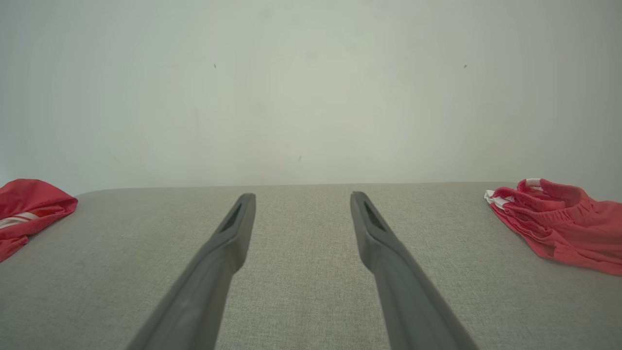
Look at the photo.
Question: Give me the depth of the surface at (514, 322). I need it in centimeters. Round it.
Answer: Around 20 centimeters.

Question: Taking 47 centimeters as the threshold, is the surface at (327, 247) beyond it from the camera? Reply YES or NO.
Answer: NO.

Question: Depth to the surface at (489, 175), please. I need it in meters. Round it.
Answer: Around 0.59 meters.

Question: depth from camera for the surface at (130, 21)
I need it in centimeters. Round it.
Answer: Around 56 centimeters.

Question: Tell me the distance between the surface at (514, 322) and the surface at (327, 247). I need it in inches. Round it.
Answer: Around 7 inches.

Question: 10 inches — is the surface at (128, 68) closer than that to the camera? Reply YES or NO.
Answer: NO.

